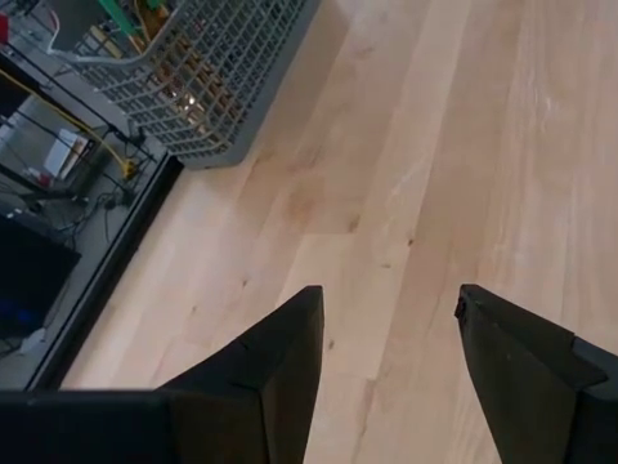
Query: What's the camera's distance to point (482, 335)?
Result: 8.6cm, roughly.
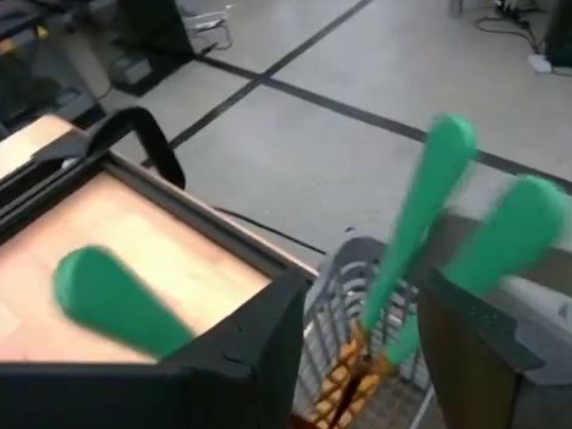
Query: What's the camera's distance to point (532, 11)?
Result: 206.0cm, roughly.
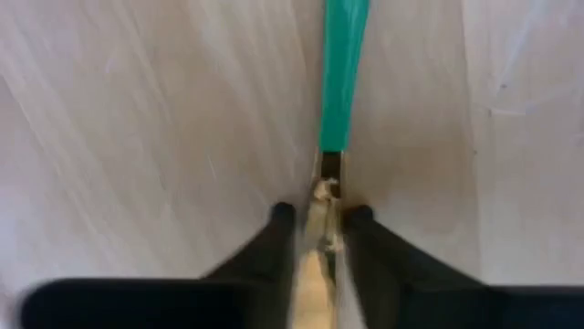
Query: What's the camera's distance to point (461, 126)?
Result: 8.9cm, roughly.
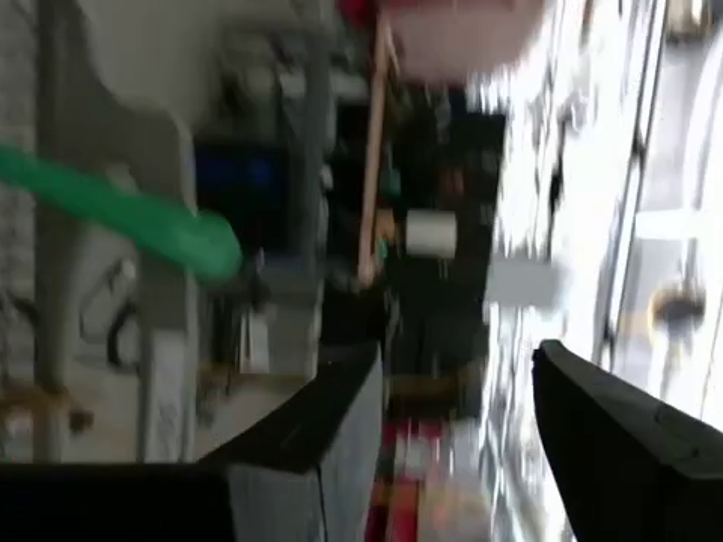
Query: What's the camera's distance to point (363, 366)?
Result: 8.6cm, roughly.
